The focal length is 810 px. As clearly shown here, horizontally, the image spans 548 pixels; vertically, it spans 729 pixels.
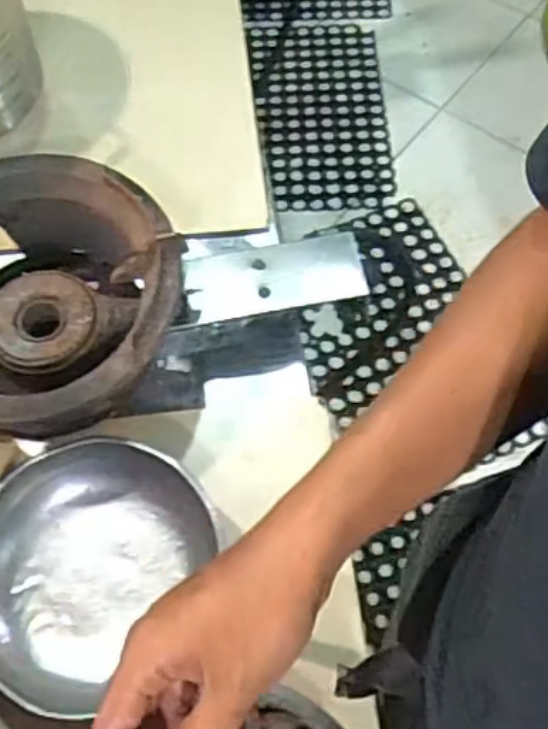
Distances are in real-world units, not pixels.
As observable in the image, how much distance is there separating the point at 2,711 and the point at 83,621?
102 millimetres

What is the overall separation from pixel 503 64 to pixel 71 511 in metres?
1.775

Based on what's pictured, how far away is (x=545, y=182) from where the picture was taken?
0.378m

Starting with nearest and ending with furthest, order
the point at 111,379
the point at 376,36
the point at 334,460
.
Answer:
the point at 334,460 < the point at 111,379 < the point at 376,36

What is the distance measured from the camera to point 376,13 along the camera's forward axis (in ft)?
7.135

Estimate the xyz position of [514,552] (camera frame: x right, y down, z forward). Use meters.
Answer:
(0.090, 0.070, 0.316)

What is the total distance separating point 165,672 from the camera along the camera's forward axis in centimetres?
35.0

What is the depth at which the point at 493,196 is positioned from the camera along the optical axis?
6.143 ft

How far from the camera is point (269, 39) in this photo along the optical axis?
2.104 meters

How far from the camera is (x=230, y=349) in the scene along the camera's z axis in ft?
3.132

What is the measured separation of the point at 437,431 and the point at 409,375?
30 millimetres

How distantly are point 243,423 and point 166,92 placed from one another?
67.8 centimetres

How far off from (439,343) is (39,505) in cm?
52.5

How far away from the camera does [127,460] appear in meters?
0.802

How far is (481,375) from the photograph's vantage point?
38.6cm

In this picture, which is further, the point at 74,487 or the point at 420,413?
the point at 74,487

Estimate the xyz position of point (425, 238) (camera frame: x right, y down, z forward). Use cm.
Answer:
(33.1, -28.0, 181.0)

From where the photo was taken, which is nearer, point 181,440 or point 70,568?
point 70,568

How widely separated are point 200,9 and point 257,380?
751 mm

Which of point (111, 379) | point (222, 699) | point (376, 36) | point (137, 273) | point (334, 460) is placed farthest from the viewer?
point (376, 36)

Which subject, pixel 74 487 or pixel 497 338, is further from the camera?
pixel 74 487

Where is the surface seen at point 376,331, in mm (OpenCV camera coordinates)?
(205, -69, 1653)

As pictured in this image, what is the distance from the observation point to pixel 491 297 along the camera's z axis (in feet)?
1.307
